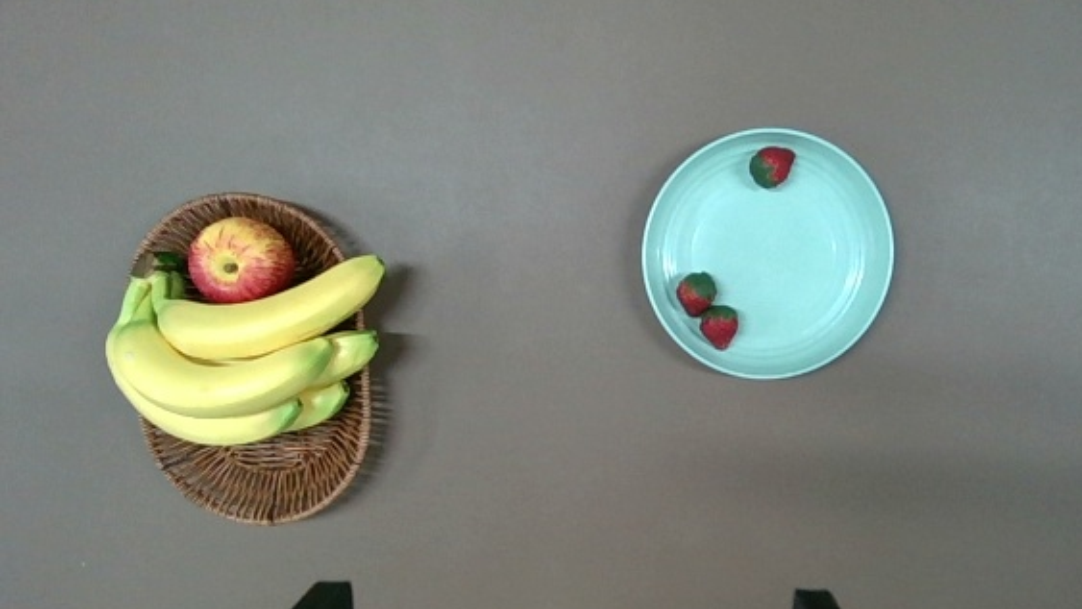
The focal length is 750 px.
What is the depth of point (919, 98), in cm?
59.7
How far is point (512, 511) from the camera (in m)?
0.66
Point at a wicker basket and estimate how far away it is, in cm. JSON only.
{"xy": [293, 475], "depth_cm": 65.3}
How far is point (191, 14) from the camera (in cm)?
61.9
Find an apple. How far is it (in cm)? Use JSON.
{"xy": [241, 260], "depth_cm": 57.1}
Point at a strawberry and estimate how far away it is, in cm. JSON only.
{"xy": [771, 164], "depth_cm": 57.9}
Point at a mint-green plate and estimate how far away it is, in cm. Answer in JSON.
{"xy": [796, 254], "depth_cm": 61.1}
